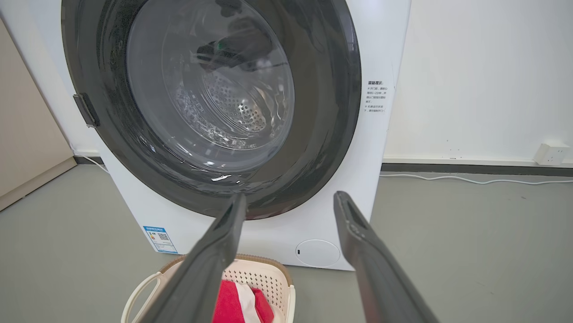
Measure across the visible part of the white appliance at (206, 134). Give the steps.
Real span ≈ 52.7 cm
Edge pixels: (98, 134), (386, 134)
Span in the image = 386 − 98 = 288 px
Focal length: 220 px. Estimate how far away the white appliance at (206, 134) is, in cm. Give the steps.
Distance from the camera = focal length × real span / span in the image = 220 × 52.7 / 288 = 40.3 cm
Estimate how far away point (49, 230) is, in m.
0.79
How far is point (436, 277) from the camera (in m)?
0.54
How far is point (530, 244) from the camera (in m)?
0.58
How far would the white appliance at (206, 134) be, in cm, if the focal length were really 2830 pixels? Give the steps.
Distance from the camera = focal length × real span / span in the image = 2830 × 52.7 / 288 = 517.9 cm
